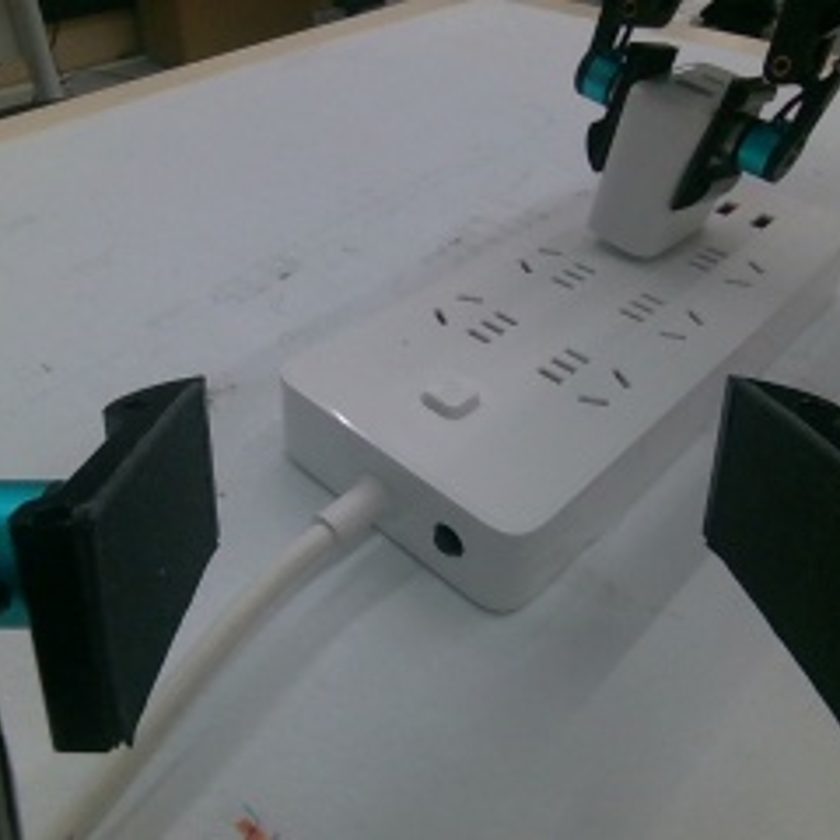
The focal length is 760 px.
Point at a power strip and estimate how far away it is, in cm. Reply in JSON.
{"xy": [516, 393], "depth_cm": 20.1}
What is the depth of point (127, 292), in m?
0.290
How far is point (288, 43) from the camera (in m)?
0.534
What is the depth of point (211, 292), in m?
0.291
